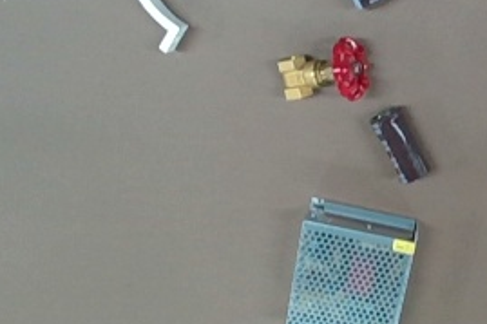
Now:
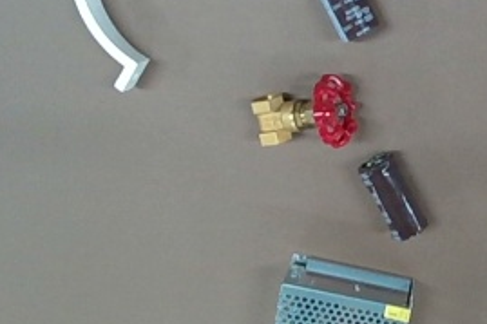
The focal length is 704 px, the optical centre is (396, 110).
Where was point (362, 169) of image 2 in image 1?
[374, 120]
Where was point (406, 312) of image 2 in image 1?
[411, 246]
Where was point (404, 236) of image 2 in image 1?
[410, 179]
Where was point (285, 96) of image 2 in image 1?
[306, 57]
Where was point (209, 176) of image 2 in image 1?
[239, 128]
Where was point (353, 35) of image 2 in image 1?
[367, 3]
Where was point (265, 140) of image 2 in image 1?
[289, 95]
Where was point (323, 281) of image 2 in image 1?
[338, 221]
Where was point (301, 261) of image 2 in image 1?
[319, 204]
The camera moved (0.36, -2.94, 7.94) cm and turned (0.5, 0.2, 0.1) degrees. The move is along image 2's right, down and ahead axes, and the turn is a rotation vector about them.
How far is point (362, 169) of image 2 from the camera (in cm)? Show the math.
Match in image 1: (374, 120)
Lens distortion: small
With the camera's turn undone = (374, 120) rotated by (-0.5, -0.2, -0.1) degrees = (372, 126)
Shift in y = 126 - 169 = -43 px
Pixels from centre = 126 - 110 = 16 px
Depth = (focal length × move down - pixels from centre × move ahead) / shift = (704 × (-2.94) - 16 × 7.94) / (-43) = (-2069.76 - 127.04) / (-43) = -2196.8 / (-43) = 51.1 cm
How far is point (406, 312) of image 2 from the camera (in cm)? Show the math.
Match in image 1: (411, 246)
Lens distortion: small
With the camera's turn undone = (411, 246) rotated by (-0.5, -0.2, -0.1) degrees = (409, 252)
Shift in y = 252 - 312 = -60 px
Pixels from centre = 252 - 110 = 142 px
Depth = (focal length × move down - pixels from centre × move ahead) / shift = (704 × (-2.94) - 142 × 7.94) / (-60) = (-2069.76 - 1127.48) / (-60) = -3197.24 / (-60) = 53.3 cm
